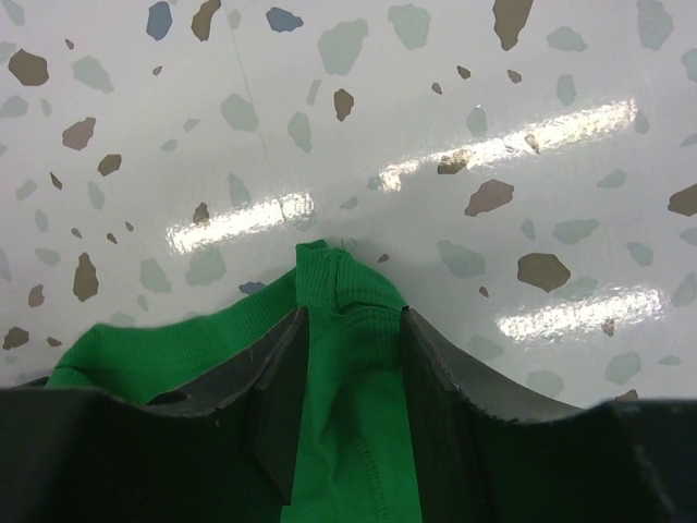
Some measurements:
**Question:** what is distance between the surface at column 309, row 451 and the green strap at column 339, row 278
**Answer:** 2.9 in

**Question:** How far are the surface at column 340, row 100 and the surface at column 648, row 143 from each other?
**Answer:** 4.8 in

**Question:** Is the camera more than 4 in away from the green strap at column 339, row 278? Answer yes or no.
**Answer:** yes

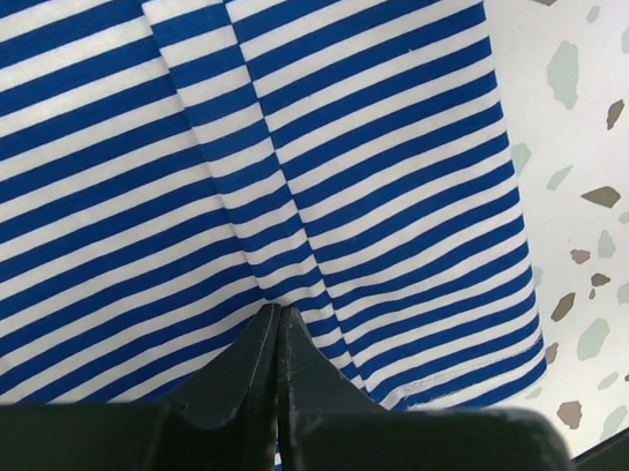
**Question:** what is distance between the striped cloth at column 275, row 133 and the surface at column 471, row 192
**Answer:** 2.6 in

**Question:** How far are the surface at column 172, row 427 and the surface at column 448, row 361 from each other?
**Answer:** 5.7 in

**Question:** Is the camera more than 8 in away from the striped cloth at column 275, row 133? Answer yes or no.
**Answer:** no

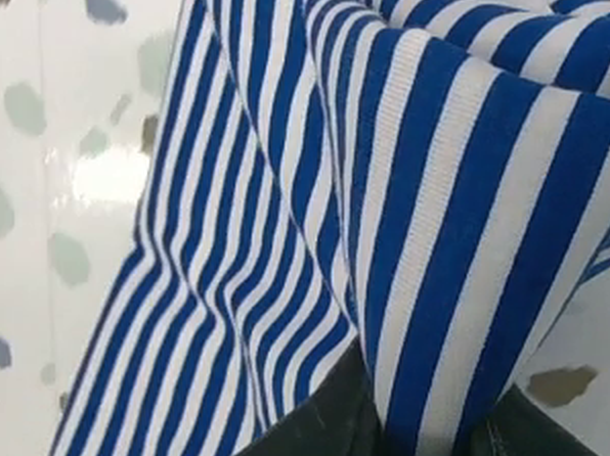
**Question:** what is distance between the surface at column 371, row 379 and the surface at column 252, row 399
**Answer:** 4.6 in

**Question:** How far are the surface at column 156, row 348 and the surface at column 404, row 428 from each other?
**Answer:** 6.0 in

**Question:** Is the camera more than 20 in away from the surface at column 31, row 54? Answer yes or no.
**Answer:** no

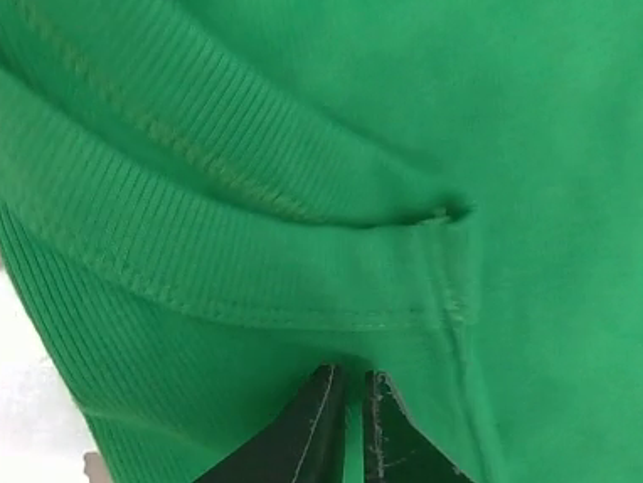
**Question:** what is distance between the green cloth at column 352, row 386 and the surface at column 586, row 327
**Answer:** 3.0 in

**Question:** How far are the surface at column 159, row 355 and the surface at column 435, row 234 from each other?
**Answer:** 2.6 in

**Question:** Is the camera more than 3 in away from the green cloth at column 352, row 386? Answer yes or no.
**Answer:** yes

